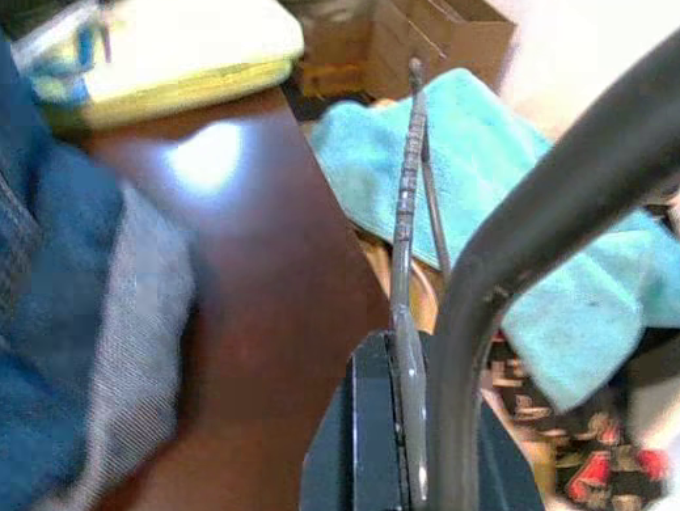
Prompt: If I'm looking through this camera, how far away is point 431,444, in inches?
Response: 2.4 inches

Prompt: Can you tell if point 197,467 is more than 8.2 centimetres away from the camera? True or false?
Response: true

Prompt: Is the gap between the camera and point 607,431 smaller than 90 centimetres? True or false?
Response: true

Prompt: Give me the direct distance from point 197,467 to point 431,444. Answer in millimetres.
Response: 137 millimetres

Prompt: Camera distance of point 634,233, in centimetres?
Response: 40.7 centimetres

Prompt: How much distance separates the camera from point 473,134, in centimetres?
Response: 44.3 centimetres

